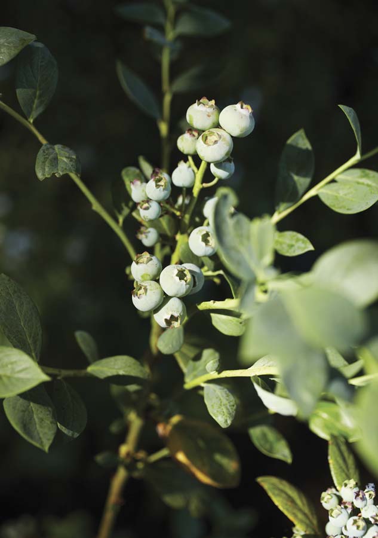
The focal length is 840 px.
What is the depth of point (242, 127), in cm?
27.0
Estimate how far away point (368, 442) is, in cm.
19.8
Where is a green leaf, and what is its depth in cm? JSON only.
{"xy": [294, 170], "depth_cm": 32.2}
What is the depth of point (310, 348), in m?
0.200
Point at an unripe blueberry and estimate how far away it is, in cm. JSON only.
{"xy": [237, 119], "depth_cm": 26.9}
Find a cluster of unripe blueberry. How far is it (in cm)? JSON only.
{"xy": [160, 196], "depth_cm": 28.9}
